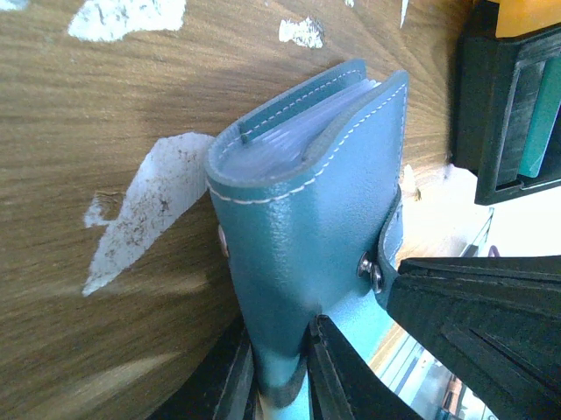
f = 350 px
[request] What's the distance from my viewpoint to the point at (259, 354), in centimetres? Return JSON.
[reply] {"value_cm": 7.7}
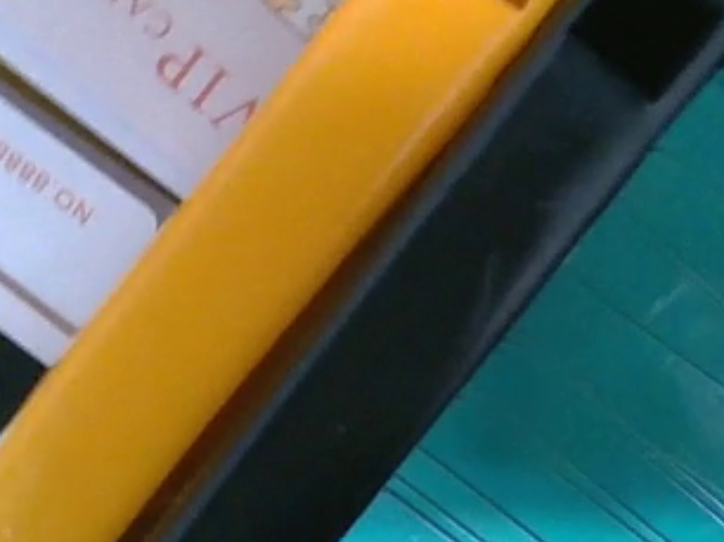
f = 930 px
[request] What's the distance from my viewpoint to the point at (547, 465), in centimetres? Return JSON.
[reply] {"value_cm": 13.8}
